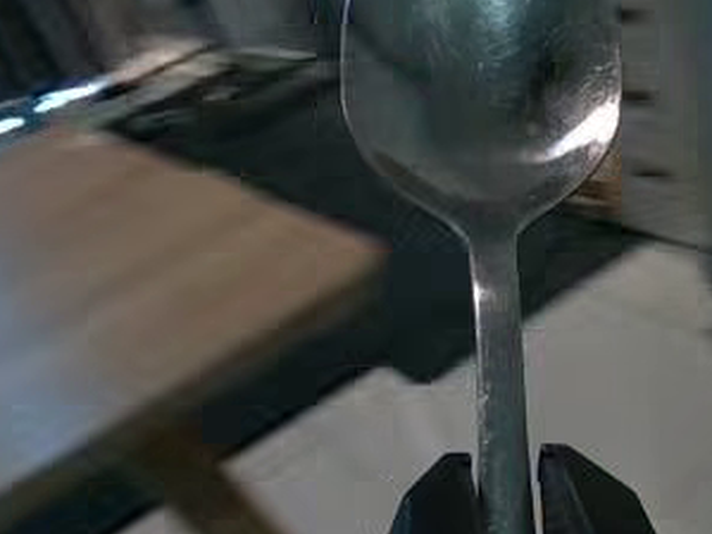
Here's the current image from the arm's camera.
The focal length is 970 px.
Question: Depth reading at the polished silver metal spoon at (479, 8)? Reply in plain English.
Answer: The camera is 13.6 centimetres from the polished silver metal spoon at (479, 8).

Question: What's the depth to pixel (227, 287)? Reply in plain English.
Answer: Its depth is about 49.6 centimetres.

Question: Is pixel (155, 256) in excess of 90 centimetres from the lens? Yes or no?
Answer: no

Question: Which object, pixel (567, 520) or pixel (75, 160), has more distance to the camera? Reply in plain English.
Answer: Looks like pixel (75, 160).

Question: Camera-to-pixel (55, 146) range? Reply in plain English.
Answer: It's about 93.1 centimetres away.

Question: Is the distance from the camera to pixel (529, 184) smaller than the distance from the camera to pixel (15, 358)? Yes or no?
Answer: yes

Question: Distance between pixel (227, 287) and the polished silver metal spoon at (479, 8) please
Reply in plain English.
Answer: 37.2 centimetres

